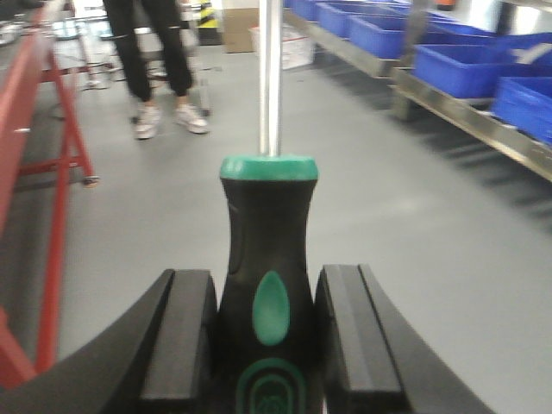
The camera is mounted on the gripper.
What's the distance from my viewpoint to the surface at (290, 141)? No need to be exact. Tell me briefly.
The depth is 2.4 m.
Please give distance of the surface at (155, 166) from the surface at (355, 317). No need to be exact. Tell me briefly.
Somewhere around 2.2 m.
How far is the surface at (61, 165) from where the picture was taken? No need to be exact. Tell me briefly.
The surface at (61, 165) sits about 1.9 m away.
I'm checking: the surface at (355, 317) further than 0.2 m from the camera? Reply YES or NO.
NO
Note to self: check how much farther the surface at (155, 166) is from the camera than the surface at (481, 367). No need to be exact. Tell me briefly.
It's 0.9 m deeper.
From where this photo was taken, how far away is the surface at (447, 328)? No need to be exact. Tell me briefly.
That's 1.4 m.
